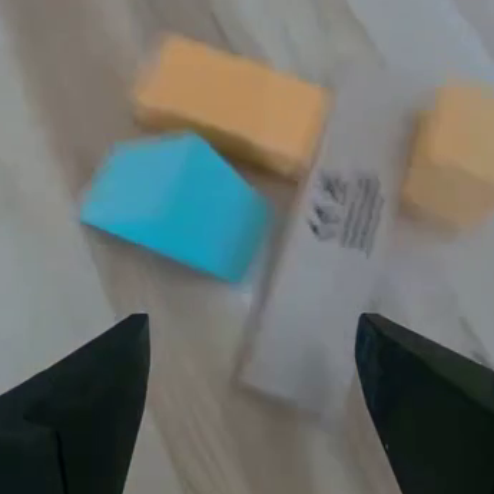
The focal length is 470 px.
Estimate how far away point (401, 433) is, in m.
0.085
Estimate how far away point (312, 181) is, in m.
0.161
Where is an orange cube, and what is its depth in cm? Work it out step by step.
Location: (466, 153)
Endpoints: (454, 225), (483, 87)
Size in pixels = √((483 − 454)² + (225 − 87)²) = 141 px
Actual size ≈ 4.3 cm
Depth = focal length × actual size ÷ size in pixels = 470 × 4.3 ÷ 141 = 14.3 cm
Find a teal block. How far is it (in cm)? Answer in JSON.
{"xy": [176, 208], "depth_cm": 12.8}
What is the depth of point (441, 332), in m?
0.146
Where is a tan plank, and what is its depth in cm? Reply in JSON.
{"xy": [330, 254], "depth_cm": 15.3}
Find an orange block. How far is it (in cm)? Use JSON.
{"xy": [232, 102], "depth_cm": 15.3}
